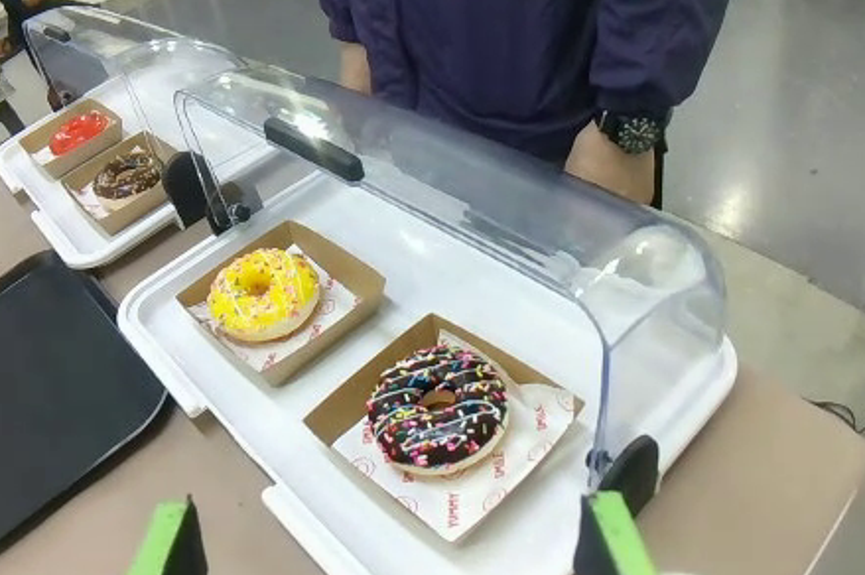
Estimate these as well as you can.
Tell me if the crumb-topped donut at (436, 406) would slide into a 5 cm opening without touching the sides.
No.
Tell me if the yellow donut at (263, 298) would slide into a 17 cm opening without touching the sides.
Yes.
Give the depth of the small brown cardboard holder at (284, 357) relative to the camera. [centimeters]
54.4 cm.
Length of the straight line joining the crumb-topped donut at (436, 406) and the black tray at (20, 394), in centimeters?
40.0 cm.
